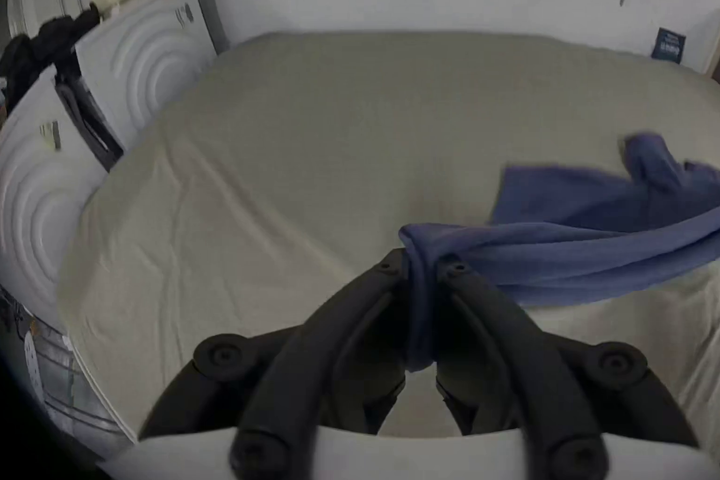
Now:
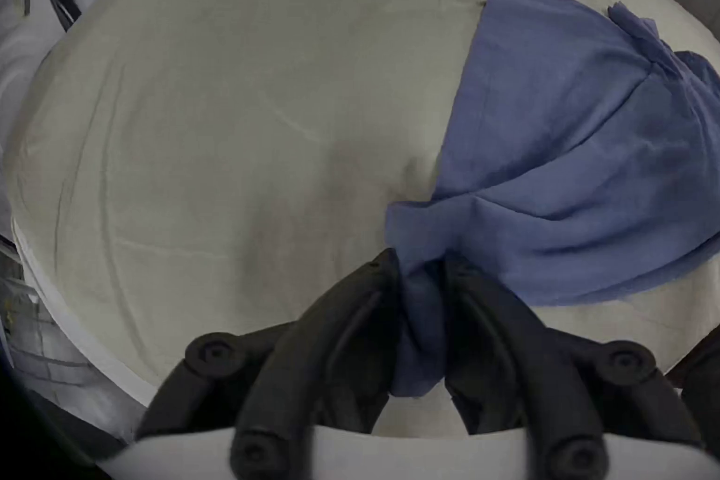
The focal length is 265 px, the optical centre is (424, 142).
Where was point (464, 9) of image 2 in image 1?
hidden
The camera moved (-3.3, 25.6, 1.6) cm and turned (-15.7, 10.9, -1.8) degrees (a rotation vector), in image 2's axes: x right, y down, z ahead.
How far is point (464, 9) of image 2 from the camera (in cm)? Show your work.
In image 1: hidden, so can't triangulate
Depth by eye ≈ 22.5 cm
